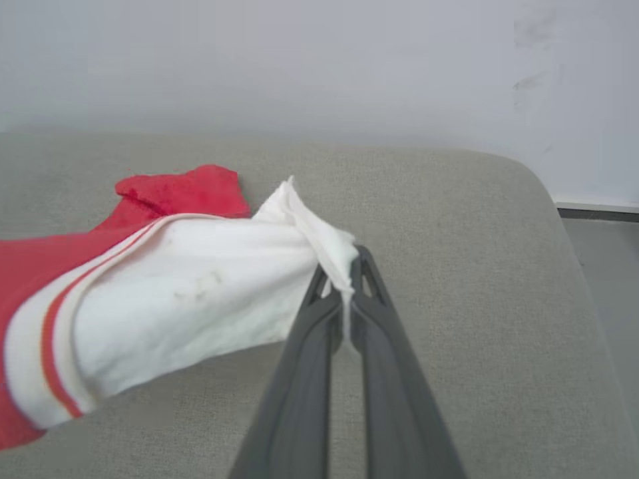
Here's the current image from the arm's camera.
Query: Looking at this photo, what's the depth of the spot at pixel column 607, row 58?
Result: I'd say 47.3 centimeters.
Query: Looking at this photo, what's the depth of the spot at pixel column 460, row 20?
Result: I'd say 46.5 centimeters.
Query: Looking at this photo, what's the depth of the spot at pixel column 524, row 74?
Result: I'd say 51.6 centimeters.
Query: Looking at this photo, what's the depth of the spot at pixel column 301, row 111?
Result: I'd say 63.0 centimeters.
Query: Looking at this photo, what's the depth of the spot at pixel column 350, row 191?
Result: I'd say 42.2 centimeters.
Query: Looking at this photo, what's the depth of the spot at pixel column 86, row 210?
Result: I'd say 41.5 centimeters.
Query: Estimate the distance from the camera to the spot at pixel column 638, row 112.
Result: I'd say 53.7 centimeters.
